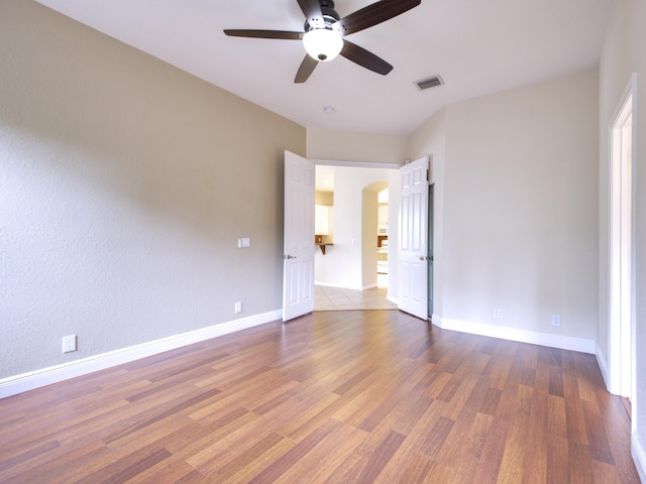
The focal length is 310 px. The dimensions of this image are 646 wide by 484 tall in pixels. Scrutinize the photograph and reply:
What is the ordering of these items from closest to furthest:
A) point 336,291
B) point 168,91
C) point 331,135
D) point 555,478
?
point 555,478 < point 168,91 < point 331,135 < point 336,291

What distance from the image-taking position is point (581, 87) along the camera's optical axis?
310 cm

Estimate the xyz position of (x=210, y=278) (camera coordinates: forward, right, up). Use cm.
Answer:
(350, -127, -42)

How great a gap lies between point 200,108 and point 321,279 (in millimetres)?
5244

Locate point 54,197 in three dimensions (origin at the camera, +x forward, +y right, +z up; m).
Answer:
(2.34, -2.03, 0.34)

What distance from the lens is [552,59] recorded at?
290cm

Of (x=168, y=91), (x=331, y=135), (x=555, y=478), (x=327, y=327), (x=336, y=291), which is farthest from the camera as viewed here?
(x=336, y=291)

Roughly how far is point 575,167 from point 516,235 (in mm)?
844

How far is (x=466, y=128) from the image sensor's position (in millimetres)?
3754

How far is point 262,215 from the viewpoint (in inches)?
164

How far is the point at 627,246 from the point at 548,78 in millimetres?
1986

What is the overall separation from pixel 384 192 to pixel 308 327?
7553mm

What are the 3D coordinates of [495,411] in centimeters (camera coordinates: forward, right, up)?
(202, 112, -111)

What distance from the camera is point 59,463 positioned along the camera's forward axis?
5.08 ft

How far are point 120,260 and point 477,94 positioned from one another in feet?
13.6

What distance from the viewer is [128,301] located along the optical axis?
2.79m

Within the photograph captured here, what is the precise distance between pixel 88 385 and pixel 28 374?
39 cm

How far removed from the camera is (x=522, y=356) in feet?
9.82

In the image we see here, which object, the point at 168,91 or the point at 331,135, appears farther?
the point at 331,135

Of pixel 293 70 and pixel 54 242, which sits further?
pixel 293 70

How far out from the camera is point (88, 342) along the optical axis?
2.55 metres

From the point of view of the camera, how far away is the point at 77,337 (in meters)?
2.49

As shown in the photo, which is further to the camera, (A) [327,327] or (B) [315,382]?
(A) [327,327]
